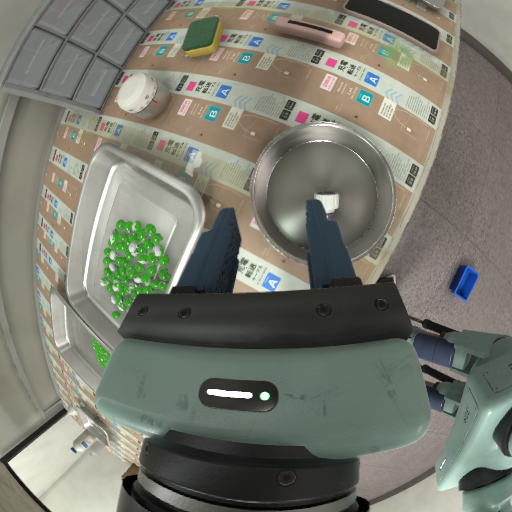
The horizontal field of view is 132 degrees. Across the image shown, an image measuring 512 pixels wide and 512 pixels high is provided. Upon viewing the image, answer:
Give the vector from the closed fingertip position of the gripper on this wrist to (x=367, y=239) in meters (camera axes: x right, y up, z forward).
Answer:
(0.108, -0.007, 0.063)

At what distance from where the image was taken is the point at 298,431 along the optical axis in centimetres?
3.5

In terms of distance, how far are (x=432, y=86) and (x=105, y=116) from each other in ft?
1.774

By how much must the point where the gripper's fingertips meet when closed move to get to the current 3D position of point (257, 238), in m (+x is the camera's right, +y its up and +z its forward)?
(-0.009, -0.003, 0.117)

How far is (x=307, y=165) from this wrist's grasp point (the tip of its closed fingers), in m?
0.117

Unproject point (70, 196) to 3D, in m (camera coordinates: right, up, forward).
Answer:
(-0.395, 0.127, 0.343)

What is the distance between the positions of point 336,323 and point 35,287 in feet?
2.834

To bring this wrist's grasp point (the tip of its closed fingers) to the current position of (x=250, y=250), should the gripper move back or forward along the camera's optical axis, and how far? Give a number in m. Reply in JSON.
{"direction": "forward", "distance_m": 0.121}

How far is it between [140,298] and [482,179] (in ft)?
4.659

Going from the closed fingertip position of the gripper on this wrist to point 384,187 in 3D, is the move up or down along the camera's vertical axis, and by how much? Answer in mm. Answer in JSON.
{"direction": "up", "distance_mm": 48}

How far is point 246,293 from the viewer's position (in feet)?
0.231

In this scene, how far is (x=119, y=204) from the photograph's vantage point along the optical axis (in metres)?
0.306

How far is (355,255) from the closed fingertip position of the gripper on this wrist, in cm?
11.0

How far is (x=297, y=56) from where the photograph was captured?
0.208 metres

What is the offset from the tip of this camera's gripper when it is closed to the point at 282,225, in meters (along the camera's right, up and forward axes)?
(0.019, 0.010, 0.095)

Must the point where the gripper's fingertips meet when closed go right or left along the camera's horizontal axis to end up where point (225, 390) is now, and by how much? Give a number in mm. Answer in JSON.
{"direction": "left", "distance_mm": 18}

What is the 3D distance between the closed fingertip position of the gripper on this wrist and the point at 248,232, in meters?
0.120

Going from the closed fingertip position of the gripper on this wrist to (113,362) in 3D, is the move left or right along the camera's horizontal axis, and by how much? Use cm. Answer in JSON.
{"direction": "left", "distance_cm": 5.5}

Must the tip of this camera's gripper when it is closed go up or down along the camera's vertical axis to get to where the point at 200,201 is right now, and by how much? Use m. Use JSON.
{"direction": "up", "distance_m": 0.035}

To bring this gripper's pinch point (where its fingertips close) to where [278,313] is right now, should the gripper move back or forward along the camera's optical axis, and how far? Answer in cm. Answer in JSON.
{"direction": "back", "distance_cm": 8.9}
